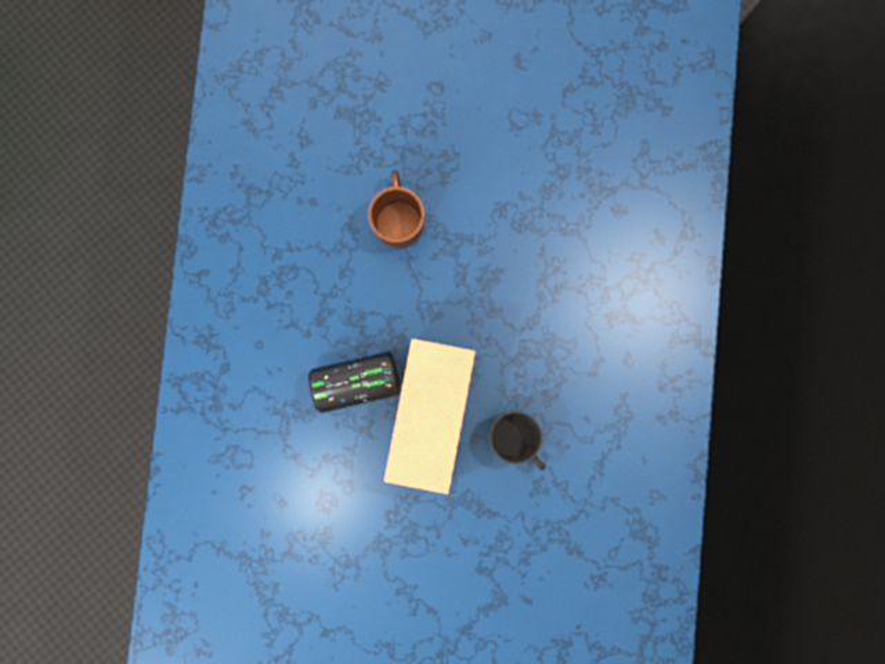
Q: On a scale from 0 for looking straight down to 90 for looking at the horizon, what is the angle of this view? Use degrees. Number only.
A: 3
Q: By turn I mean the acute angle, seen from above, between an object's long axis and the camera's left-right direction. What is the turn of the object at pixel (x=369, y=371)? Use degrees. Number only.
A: 13
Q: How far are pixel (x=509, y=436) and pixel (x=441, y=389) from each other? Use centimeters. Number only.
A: 16.1
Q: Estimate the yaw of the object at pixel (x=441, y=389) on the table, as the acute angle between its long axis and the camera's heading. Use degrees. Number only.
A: 11
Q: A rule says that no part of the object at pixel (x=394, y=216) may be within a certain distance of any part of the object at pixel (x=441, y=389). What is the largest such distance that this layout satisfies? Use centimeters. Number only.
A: 14.0
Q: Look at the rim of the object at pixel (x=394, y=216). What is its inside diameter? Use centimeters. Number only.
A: 7.2
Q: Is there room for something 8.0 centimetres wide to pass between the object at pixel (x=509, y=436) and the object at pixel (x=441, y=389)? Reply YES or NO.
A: NO.
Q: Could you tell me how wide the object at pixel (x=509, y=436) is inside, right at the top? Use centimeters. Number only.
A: 6.9
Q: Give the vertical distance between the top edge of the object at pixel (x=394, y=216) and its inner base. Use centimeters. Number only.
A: 6.8
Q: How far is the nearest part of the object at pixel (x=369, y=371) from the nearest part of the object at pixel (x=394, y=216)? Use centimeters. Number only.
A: 15.4
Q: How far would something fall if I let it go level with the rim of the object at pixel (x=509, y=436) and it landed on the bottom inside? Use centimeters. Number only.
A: 5.4
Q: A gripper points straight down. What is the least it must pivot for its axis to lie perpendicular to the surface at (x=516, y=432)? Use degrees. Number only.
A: 0
